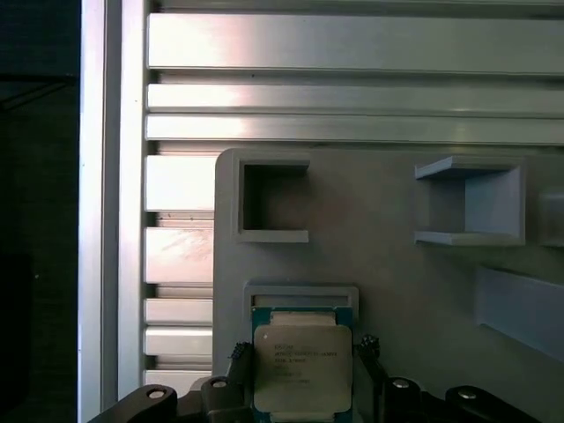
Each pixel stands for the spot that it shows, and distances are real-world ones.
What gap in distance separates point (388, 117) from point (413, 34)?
49mm

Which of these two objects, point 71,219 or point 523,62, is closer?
point 523,62

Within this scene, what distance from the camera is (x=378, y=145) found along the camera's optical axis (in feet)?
0.641

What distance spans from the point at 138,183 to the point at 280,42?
112 millimetres

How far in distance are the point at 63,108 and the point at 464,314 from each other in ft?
3.903

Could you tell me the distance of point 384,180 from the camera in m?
0.189

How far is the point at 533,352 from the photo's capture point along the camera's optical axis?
0.622 feet

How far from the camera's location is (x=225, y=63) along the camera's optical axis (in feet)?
0.638

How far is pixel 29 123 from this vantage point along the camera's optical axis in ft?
3.397

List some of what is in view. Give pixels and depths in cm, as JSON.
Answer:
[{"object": "grey fixture", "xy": [397, 256], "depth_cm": 18.8}, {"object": "cpu", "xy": [301, 374], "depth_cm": 15.1}, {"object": "slatted table", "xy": [352, 45], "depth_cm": 19.4}]

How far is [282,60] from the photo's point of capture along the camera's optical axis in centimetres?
19.4

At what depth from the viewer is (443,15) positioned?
0.195 meters

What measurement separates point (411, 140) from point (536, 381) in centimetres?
14.9

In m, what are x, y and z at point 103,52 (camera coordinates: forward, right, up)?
(0.193, -0.099, 0.091)

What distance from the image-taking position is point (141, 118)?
0.194 metres

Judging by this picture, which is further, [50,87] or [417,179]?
[50,87]

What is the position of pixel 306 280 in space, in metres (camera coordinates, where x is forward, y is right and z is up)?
(0.188, 0.014, -0.035)
